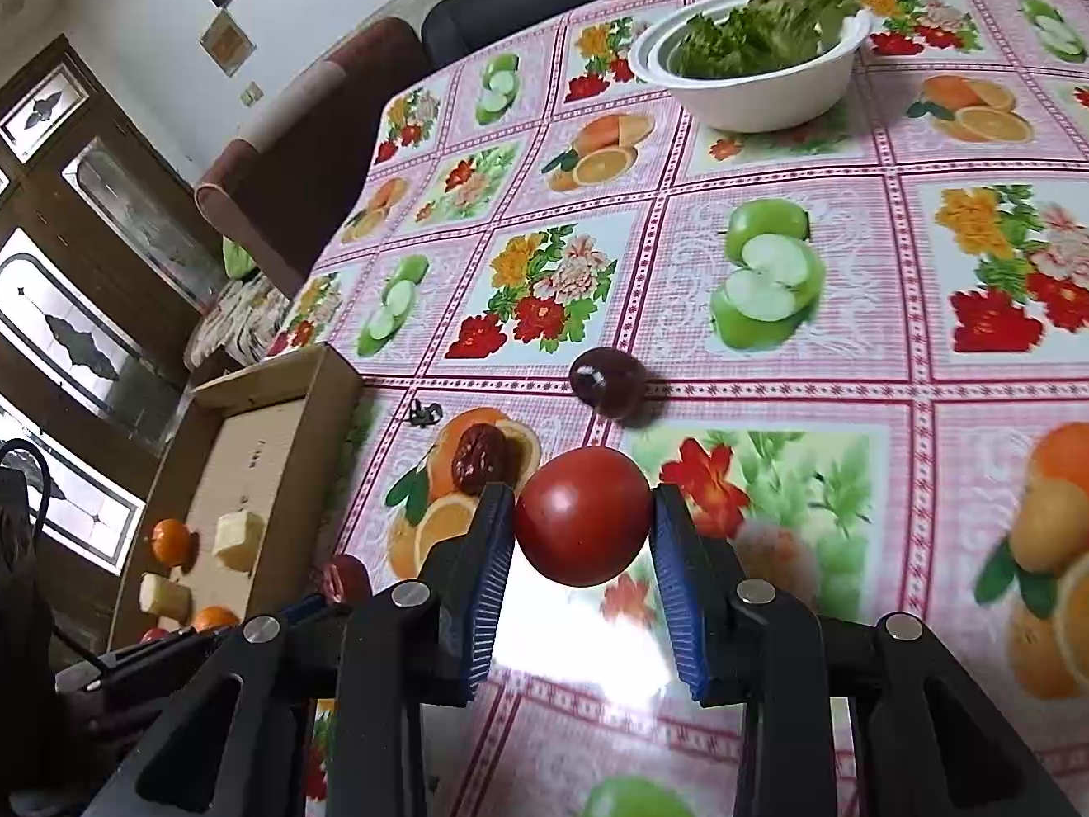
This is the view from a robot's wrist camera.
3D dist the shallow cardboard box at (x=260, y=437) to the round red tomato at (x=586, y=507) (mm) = 312
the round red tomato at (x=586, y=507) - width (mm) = 32
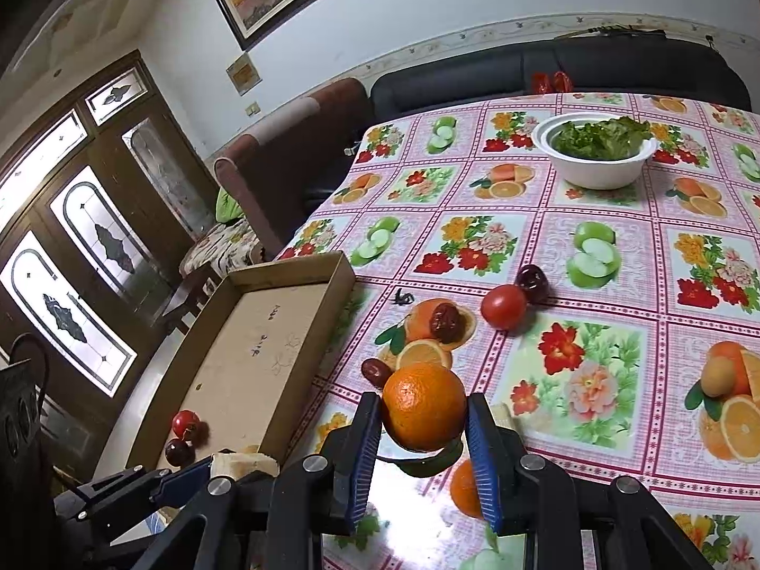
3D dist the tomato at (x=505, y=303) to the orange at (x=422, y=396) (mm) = 136
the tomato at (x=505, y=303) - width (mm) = 31
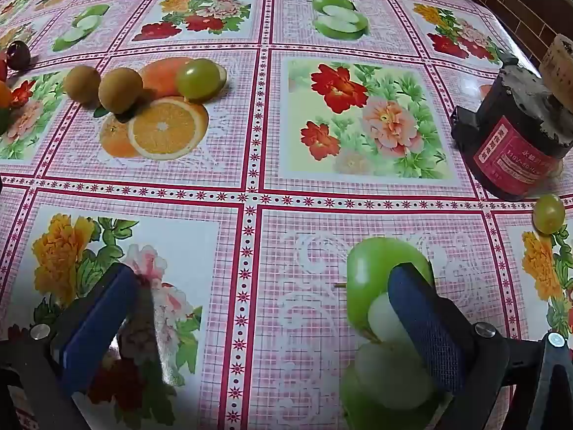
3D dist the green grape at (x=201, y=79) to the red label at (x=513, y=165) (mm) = 174
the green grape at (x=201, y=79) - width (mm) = 29
